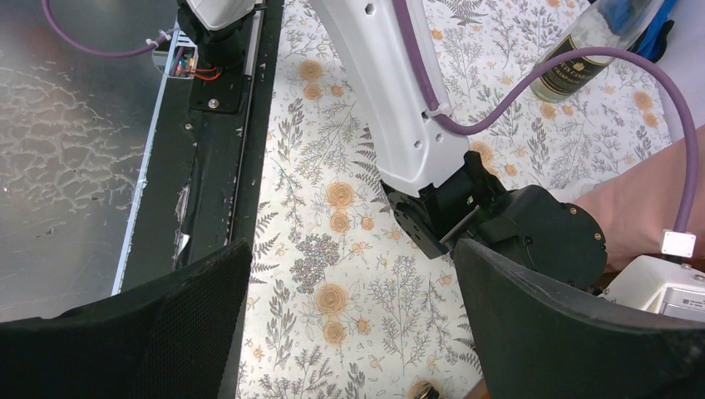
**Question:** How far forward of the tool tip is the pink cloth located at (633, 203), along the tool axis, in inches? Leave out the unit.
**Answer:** 6

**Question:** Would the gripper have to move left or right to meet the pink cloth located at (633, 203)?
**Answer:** right

